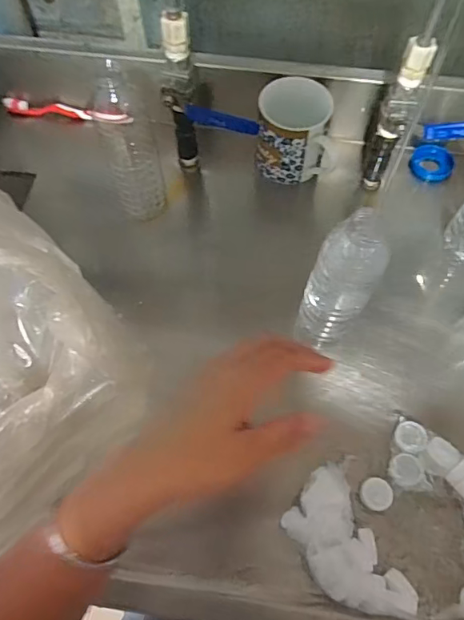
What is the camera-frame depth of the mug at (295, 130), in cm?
62.0
